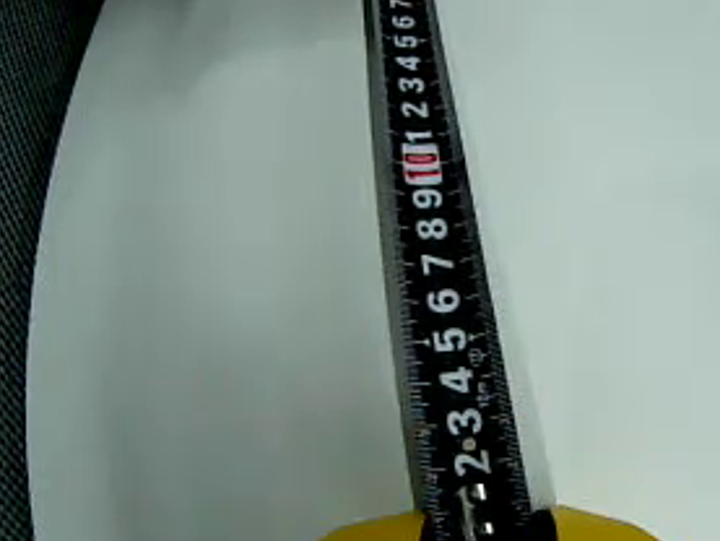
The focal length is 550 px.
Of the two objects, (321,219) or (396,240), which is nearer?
(396,240)

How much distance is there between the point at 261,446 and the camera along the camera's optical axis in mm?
150

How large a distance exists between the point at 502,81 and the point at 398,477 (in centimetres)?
12.6

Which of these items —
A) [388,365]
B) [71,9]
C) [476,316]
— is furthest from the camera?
[71,9]

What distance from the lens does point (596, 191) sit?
5.84 inches

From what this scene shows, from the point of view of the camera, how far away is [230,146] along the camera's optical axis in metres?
0.187

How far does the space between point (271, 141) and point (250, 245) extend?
37mm

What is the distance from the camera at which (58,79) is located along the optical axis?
0.771 ft

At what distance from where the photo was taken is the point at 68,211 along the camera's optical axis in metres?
0.200

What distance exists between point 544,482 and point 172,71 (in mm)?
201

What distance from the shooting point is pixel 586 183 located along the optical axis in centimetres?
15.0

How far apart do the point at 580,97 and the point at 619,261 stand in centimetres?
5.7

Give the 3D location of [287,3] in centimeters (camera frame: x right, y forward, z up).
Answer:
(-3.4, 20.6, 10.7)

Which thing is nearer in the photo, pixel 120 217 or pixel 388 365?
pixel 388 365

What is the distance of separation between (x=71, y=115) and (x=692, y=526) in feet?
0.906

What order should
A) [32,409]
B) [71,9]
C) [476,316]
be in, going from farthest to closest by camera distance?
1. [71,9]
2. [32,409]
3. [476,316]

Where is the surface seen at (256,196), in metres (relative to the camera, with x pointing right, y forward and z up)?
(-0.034, 0.177, 0.023)

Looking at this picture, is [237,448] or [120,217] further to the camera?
[120,217]

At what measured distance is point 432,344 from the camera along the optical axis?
125 millimetres

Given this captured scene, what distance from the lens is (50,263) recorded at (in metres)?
0.194

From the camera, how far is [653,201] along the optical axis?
14.3cm

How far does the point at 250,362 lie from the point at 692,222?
13.5 cm

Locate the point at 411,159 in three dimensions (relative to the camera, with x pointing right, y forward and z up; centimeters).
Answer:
(1.4, 14.6, 3.0)
